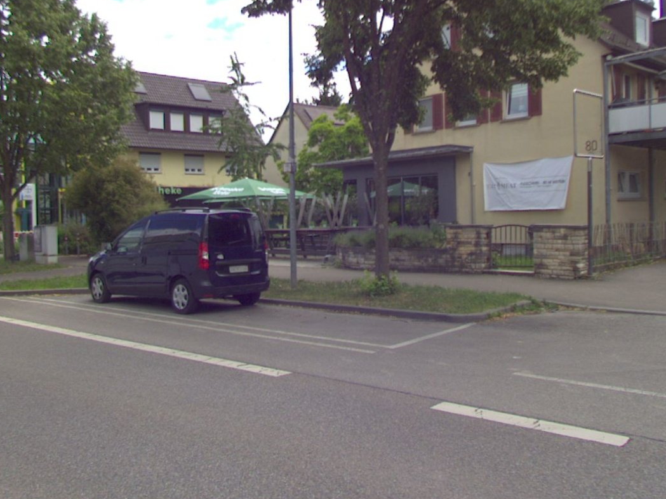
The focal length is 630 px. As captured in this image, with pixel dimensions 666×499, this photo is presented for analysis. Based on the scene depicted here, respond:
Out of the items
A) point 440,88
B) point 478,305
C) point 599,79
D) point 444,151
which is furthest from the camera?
point 444,151

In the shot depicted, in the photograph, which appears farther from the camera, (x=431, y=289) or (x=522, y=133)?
(x=522, y=133)

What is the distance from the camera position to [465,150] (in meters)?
23.5

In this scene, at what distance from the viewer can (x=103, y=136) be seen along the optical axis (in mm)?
21137

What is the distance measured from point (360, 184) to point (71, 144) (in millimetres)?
11814

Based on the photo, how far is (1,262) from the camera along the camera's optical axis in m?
10.7

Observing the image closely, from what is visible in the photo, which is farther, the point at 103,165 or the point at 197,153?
the point at 197,153

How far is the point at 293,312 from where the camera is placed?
433 inches

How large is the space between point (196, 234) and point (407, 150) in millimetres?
16139

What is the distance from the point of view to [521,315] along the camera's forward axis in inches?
412

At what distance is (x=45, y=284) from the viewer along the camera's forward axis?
16.2 meters

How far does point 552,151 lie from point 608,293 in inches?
406

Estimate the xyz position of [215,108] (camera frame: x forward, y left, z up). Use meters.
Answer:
(47.03, 8.88, 10.32)

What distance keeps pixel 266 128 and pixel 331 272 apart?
24.0 meters

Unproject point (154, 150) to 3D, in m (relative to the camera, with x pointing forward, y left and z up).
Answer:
(39.97, 11.45, 6.16)

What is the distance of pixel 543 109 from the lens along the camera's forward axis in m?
21.2

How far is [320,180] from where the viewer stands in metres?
33.3

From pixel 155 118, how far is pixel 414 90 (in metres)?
30.8

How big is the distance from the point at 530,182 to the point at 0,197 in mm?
16594

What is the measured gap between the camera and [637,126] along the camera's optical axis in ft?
63.0

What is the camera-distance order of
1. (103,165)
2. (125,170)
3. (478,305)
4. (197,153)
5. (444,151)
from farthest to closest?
(197,153)
(125,170)
(444,151)
(103,165)
(478,305)

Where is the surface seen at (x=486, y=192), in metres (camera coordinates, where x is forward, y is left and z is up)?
(22.95, -5.49, 2.01)

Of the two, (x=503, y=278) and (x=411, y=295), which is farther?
(x=503, y=278)
